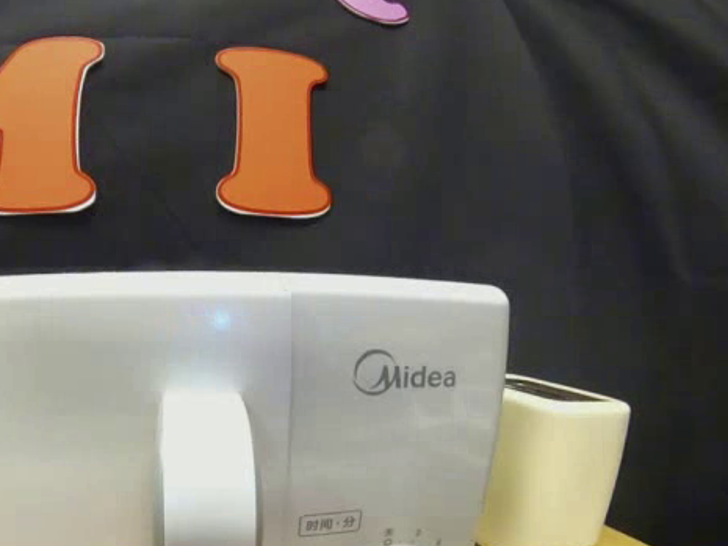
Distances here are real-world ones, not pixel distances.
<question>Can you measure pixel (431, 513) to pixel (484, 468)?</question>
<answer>24 mm.</answer>
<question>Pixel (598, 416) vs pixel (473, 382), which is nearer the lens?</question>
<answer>Pixel (473, 382).</answer>
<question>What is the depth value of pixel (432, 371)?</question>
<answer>141 mm.</answer>
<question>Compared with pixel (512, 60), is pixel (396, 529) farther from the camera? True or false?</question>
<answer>False.</answer>
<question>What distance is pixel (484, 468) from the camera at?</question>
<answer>147 mm.</answer>
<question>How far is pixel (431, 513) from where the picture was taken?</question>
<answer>138 mm.</answer>
